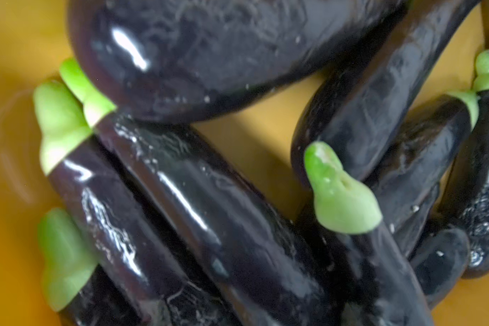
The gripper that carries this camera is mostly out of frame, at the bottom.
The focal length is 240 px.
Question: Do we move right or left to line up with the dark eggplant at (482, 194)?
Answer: The dark eggplant at (482, 194) is positioned to the gripper's right.

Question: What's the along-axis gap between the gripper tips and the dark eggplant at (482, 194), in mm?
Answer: Along the tool axis, the dark eggplant at (482, 194) sits beyond the tool tip by 81 millimetres.

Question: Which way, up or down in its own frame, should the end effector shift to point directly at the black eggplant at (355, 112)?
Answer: In gripper coordinates, the vertical direction toward the black eggplant at (355, 112) is up.

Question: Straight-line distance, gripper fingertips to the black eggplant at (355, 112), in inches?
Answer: The distance separating the black eggplant at (355, 112) from the fingertips is 3.5 inches.

